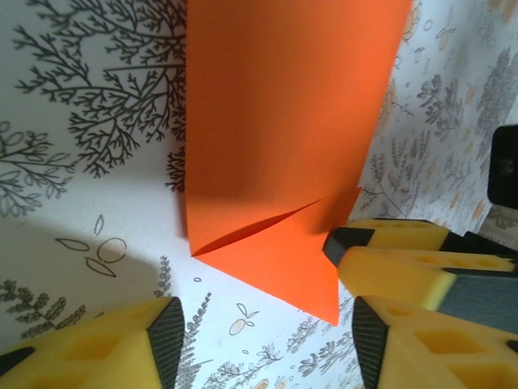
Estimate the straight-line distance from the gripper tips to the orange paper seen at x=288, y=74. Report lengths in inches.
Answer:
2.8
